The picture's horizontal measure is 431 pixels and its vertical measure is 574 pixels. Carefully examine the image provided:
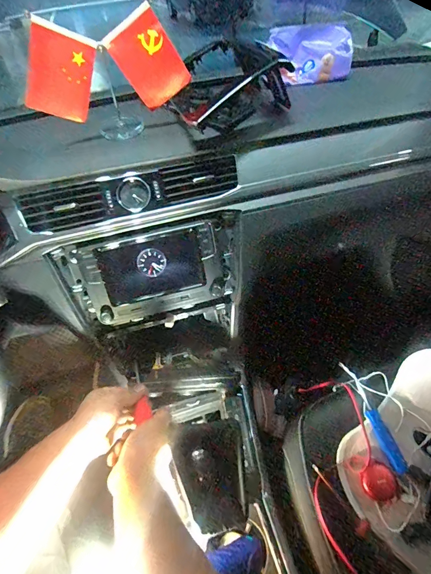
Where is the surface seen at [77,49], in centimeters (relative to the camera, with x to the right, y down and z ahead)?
(-18.1, -31.3, 45.4)

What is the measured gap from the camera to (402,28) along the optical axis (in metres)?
0.671

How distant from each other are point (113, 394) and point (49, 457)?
0.115 metres

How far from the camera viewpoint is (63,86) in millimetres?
475

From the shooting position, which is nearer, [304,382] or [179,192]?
[179,192]

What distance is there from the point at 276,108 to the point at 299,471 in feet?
1.909

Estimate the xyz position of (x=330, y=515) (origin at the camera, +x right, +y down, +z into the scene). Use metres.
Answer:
(0.173, 0.344, 0.519)

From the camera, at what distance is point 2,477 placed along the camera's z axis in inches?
15.35

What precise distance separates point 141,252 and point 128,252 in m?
0.020

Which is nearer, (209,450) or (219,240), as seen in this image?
(209,450)

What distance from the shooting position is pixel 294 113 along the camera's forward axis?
543mm

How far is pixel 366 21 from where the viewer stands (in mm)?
674

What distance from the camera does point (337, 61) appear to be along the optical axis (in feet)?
1.998

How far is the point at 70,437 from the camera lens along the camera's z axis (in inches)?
18.00

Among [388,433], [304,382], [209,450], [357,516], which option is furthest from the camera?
[304,382]

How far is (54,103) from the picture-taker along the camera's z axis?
0.484 metres

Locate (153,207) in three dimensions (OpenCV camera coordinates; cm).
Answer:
(-9.3, -12.0, 51.7)

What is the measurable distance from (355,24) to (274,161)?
1.303 ft

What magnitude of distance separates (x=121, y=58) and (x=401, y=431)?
715 millimetres

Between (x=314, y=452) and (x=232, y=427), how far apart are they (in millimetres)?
199

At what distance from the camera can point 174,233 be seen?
20.91 inches

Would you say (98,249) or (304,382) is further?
(304,382)

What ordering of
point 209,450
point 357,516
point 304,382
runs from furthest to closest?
1. point 304,382
2. point 357,516
3. point 209,450
